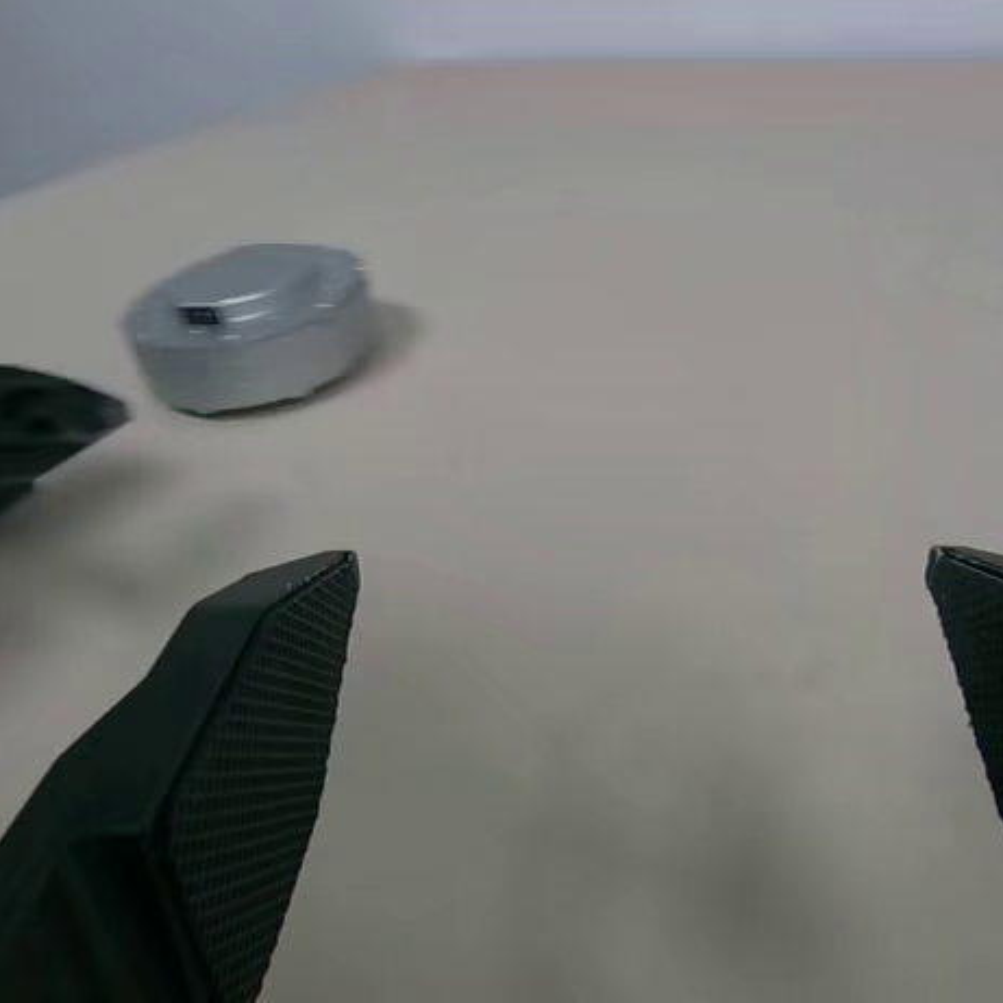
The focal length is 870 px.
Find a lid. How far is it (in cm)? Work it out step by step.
Location: (253, 327)
Opposite edges: (134, 353), (372, 300)
Apparent size = √((372 - 134)² + (353 - 300)²) = 244 px
Actual size ≈ 8.6 cm
Distance = focal length · actual size / apparent size = 870 · 8.6 / 244 = 30.7 cm
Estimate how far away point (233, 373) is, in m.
0.299
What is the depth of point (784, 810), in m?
0.158
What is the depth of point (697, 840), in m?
0.158
